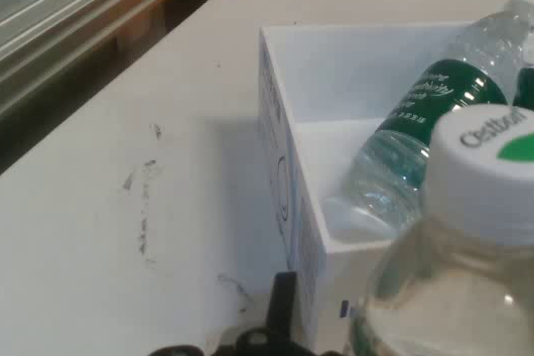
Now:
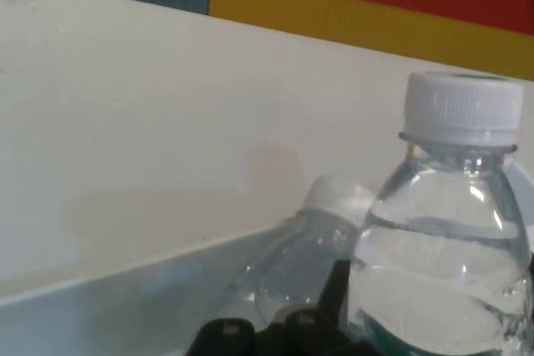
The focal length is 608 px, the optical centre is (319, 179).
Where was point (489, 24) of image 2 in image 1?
out of view
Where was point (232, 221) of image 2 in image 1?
hidden
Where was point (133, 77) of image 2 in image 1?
out of view
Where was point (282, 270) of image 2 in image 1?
[492, 22]
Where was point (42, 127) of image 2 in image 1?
[329, 16]
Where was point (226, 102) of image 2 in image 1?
[445, 16]
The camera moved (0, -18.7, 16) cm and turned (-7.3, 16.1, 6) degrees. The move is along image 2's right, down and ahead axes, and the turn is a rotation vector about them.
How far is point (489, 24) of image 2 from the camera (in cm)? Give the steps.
Same point in image 1: out of view, so can't triangulate
Estimated depth ≈ 77.7 cm
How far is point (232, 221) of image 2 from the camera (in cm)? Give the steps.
Same point in image 1: hidden, so can't triangulate
Estimated depth ≈ 35.6 cm
